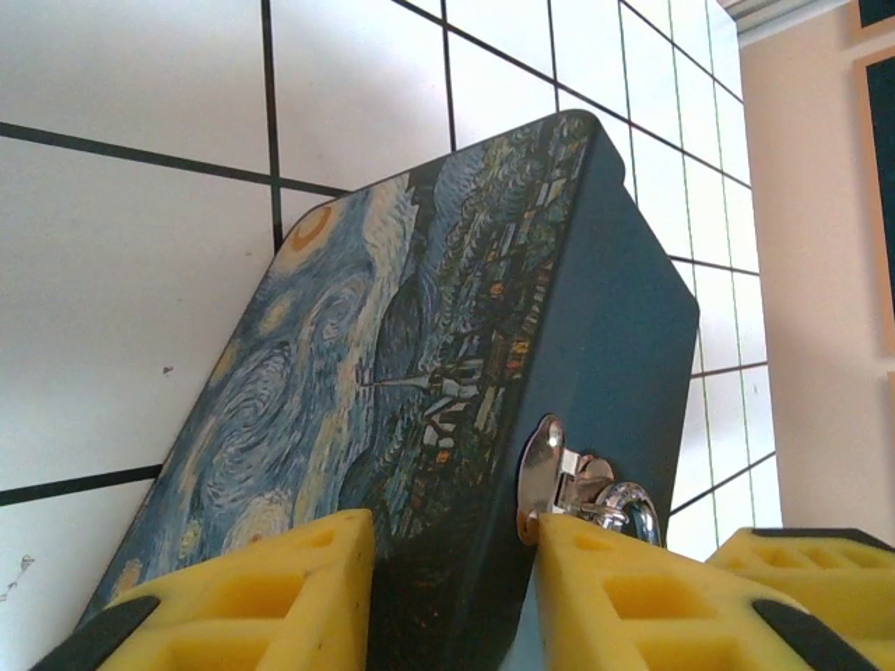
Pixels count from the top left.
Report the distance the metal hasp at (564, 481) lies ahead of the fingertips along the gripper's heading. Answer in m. 0.013 metres.
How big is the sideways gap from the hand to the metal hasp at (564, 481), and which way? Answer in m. Right: 0.021 metres.
